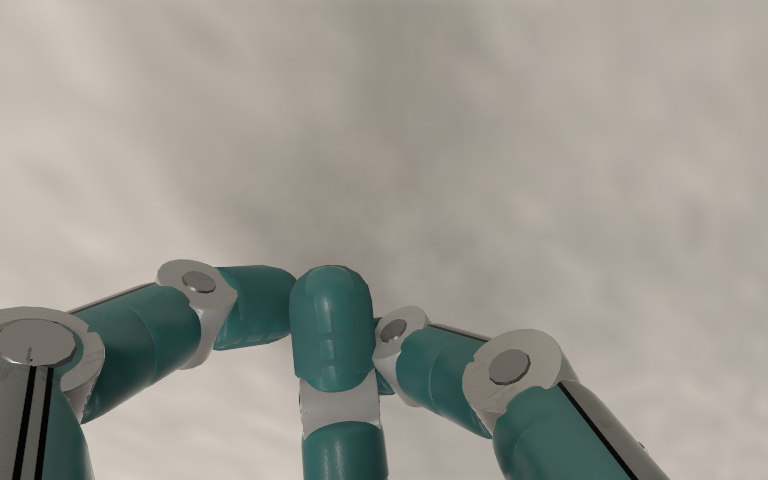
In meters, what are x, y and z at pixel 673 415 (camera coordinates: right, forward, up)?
(0.132, 0.231, -0.080)

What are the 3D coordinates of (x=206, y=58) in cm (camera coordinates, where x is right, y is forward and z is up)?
(-4.6, 13.1, 4.7)

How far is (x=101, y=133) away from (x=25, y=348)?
0.288 feet

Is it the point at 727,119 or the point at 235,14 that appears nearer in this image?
the point at 235,14

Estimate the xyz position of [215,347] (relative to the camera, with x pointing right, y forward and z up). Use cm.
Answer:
(-3.6, 10.7, -2.3)

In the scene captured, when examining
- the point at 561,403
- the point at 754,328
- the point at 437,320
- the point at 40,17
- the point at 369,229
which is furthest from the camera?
the point at 754,328

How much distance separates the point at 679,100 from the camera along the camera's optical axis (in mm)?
154

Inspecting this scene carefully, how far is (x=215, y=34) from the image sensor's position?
0.128 meters

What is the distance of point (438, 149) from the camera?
5.89 inches

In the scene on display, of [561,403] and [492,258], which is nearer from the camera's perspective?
[561,403]

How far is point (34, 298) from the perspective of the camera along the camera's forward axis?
163 millimetres

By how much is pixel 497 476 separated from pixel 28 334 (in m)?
0.214

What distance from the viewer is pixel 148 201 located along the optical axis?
0.487 ft

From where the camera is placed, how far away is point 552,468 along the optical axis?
0.210 ft

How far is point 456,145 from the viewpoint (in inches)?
5.89

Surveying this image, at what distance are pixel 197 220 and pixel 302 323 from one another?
6.7 cm

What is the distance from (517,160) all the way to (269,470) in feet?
0.526

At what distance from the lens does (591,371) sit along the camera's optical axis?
206mm

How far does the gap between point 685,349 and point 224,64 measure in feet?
0.674

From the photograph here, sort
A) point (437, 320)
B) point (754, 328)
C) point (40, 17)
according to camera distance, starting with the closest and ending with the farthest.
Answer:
point (40, 17), point (437, 320), point (754, 328)

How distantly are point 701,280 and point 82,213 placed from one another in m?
0.215

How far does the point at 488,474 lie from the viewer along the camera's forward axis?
230mm

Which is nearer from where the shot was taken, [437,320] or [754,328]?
[437,320]
